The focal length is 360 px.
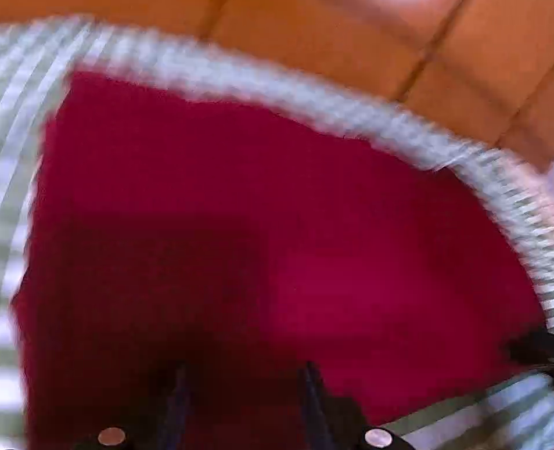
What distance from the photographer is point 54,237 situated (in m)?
0.139

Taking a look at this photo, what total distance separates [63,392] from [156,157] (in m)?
0.132

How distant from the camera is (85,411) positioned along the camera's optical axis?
10.1cm

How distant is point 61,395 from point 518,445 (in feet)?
0.966

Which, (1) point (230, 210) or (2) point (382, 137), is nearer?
(1) point (230, 210)

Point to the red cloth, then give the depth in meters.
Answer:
(241, 243), 0.177 meters

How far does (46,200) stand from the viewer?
0.150 m

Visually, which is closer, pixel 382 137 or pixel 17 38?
pixel 17 38

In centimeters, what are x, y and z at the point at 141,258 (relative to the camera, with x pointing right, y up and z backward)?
(-5.9, -1.4, -15.0)

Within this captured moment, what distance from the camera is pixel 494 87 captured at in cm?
66.8

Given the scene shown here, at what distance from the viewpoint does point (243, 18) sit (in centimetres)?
46.8

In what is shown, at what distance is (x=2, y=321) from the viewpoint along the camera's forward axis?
11.3 cm

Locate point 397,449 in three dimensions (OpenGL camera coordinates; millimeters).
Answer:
(29, -49, -67)

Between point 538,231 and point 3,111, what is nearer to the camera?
point 3,111

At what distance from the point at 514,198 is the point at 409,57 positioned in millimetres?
405

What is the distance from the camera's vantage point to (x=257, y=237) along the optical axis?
0.183 m

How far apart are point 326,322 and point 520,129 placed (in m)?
0.957

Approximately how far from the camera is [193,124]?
22.3 cm
